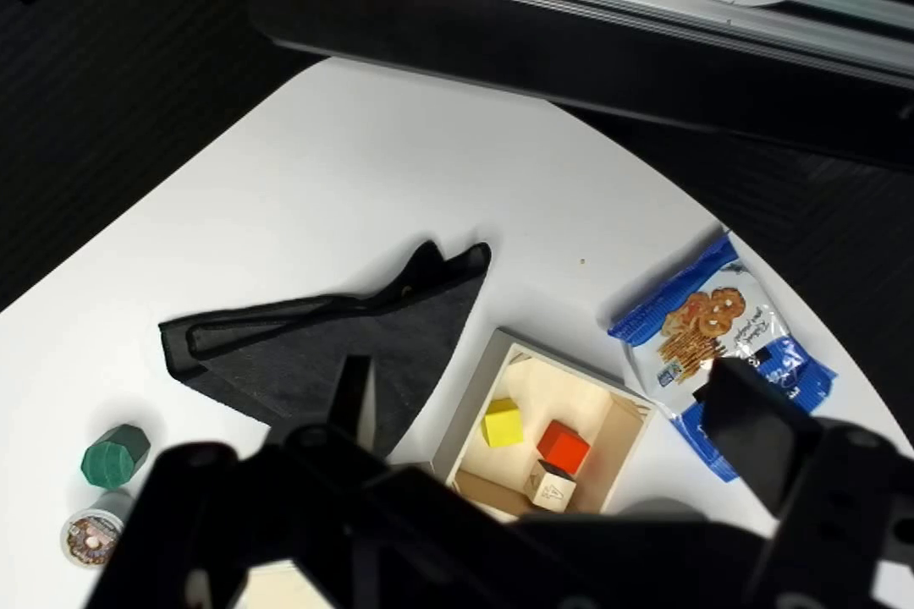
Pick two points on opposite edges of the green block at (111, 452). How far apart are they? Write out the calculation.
Physical span ≈ 3.8 cm
Edge pixels: (98, 439), (133, 474)
Span in the image = √((133 − 98)² + (474 − 439)²) = 49 px
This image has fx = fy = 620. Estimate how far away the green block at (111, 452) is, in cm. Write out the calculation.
Depth = focal length × physical span / span in the image = 620 × 3.8 / 49 = 48.1 cm
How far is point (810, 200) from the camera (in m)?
1.367
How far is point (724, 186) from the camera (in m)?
1.347
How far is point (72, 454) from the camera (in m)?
0.516
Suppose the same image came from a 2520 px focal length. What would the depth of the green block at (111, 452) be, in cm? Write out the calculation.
Depth = focal length × physical span / span in the image = 2520 × 3.8 / 49 = 195.4 cm
